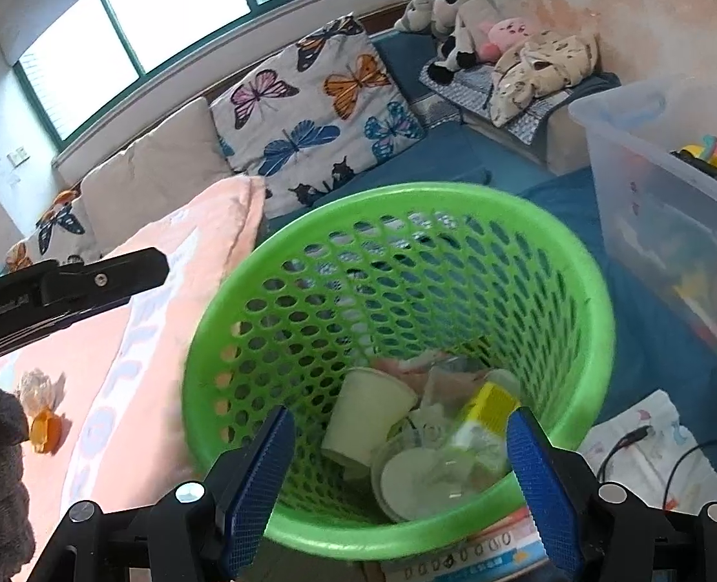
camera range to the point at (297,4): 156 cm
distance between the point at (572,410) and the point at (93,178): 152 cm
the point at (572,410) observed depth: 15 cm
